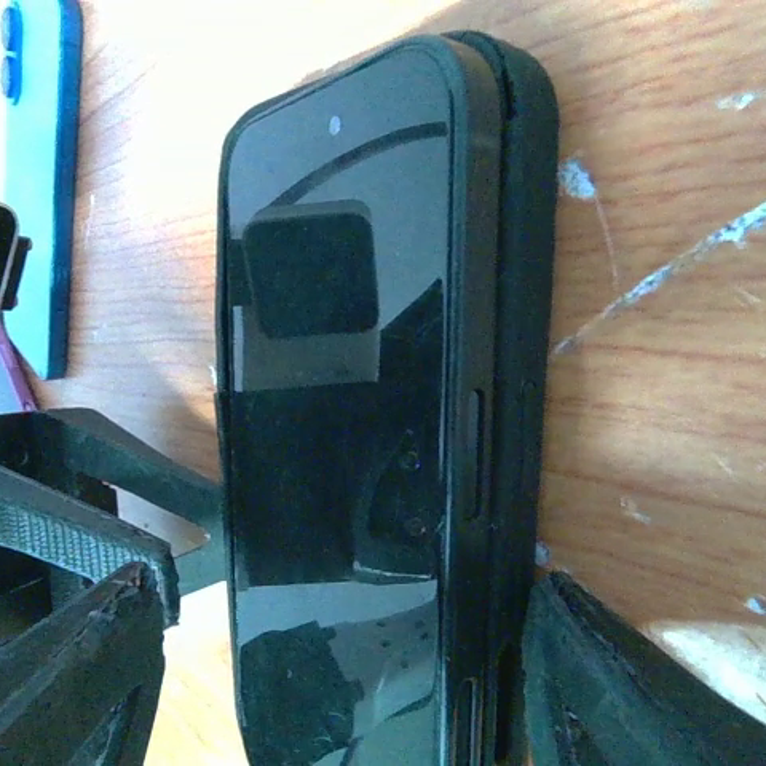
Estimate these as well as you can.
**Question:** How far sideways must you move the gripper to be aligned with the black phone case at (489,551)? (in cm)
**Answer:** 2.0 cm to the right

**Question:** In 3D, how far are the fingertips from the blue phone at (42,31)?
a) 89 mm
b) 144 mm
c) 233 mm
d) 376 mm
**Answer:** c

